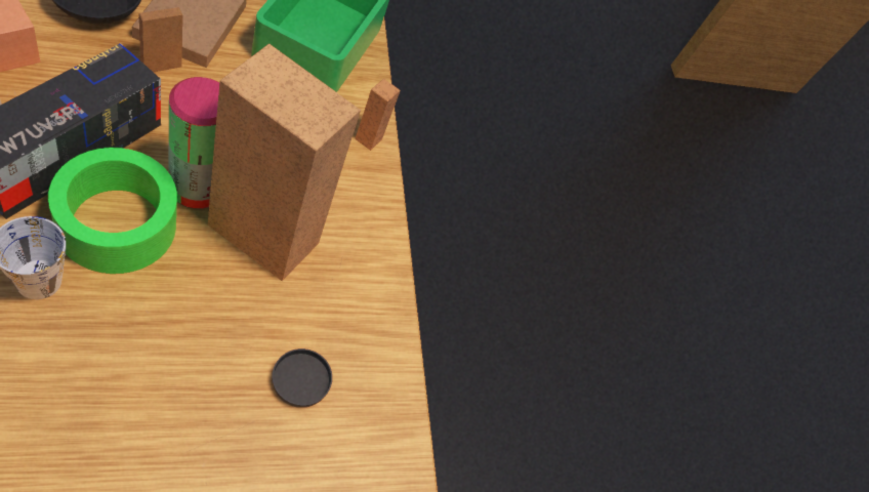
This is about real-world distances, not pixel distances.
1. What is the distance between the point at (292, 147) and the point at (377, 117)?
Approximately 234 mm.
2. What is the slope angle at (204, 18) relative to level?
Approximately 0 deg.
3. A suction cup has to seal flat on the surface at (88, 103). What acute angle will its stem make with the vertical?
Approximately 0 deg.
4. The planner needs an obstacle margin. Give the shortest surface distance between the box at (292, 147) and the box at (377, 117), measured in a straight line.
Approximately 132 mm.
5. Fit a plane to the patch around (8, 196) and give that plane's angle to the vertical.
Approximately 0 deg.
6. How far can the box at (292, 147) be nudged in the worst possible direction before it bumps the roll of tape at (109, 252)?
Approximately 28 mm.
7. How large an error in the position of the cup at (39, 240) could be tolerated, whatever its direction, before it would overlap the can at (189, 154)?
Approximately 113 mm.
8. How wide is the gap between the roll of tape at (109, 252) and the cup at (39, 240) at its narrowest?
Approximately 7 mm.
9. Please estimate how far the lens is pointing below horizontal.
Approximately 55 deg.
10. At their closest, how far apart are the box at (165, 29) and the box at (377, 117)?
Approximately 199 mm.
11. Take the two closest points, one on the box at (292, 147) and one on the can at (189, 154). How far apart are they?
Approximately 9 mm.
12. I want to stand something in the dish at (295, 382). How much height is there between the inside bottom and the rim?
Approximately 8 mm.
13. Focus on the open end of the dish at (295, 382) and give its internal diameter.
Approximately 50 mm.
